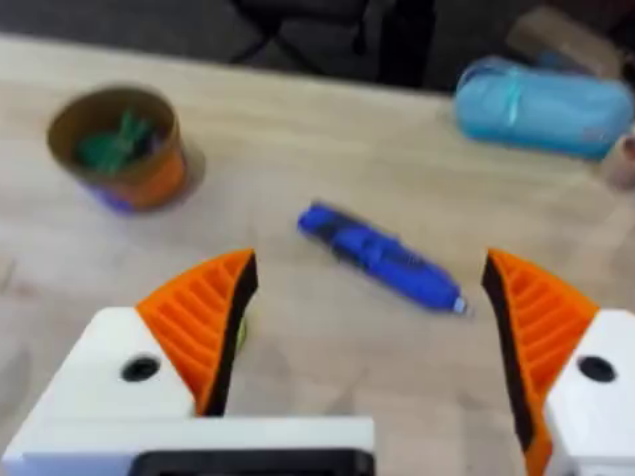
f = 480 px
In camera coordinates, point (4, 306) has a depth of 354 millimetres.
Between point (216, 90) and point (580, 103), the more distant from the lens is point (580, 103).
In this image, the depth of point (128, 42) is roughly 1697 millimetres.
Between point (267, 208) and point (458, 225), the nearer to the camera turns out to be point (267, 208).
The distance between the lens and point (609, 107) is 503 millimetres.
